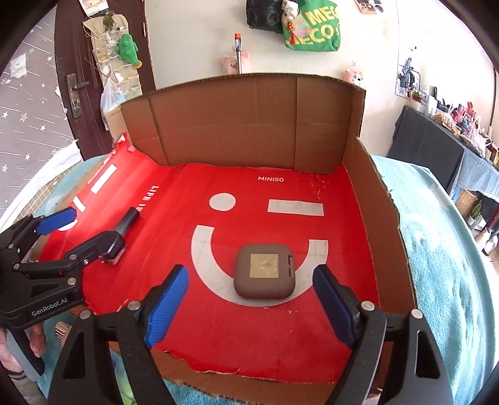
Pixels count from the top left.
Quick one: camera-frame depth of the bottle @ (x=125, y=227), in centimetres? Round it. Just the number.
19
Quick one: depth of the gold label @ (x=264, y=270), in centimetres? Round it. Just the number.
15
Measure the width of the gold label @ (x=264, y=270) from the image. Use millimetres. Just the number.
23
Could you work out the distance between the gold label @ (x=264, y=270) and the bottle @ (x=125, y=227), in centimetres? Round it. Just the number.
17
